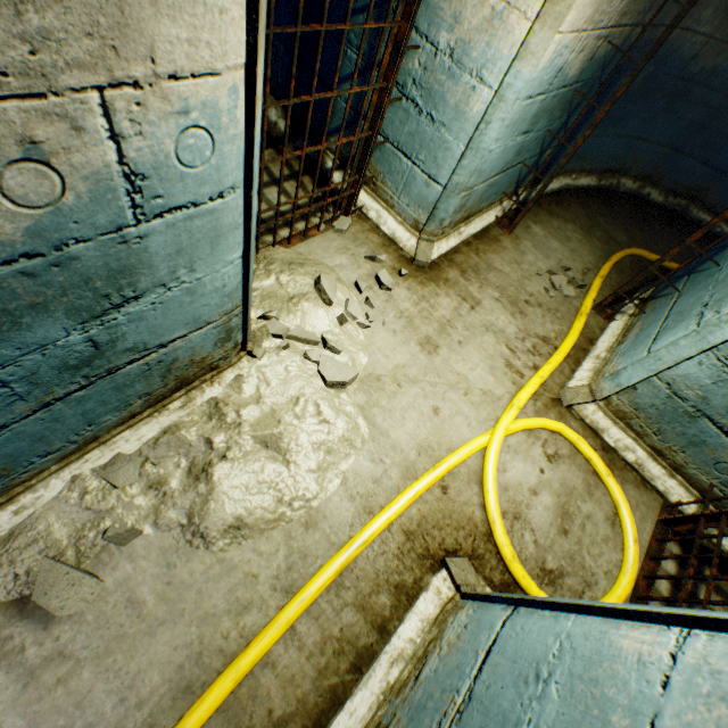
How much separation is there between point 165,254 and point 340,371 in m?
1.25

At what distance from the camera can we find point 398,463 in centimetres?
223

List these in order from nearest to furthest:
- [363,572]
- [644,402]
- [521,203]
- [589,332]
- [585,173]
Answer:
[363,572]
[644,402]
[589,332]
[521,203]
[585,173]

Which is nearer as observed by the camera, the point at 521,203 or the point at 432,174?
the point at 432,174

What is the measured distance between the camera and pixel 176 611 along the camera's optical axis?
5.27 feet

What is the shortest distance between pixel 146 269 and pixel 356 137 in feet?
6.08

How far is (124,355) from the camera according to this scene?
137 centimetres

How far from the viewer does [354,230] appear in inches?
123

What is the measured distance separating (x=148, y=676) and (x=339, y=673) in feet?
2.63

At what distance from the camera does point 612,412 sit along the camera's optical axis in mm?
2711

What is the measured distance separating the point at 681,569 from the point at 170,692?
3.10 metres

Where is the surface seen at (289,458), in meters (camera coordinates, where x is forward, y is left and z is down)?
(2.01, 0.41, 0.52)

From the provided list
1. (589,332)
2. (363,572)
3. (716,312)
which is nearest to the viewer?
(363,572)

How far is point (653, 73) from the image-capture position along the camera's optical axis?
144 inches

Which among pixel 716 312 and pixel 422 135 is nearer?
pixel 716 312

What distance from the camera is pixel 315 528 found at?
6.32 feet

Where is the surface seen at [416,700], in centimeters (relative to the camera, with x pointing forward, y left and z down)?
(141, -21, 131)

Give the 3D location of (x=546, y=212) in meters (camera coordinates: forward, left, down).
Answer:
(4.22, -2.12, -1.76)

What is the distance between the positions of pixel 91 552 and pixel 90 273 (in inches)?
51.9

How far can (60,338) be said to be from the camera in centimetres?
111

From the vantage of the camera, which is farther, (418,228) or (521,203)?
(521,203)

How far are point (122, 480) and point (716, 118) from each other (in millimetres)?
6950

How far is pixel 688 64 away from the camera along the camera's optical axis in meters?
3.73
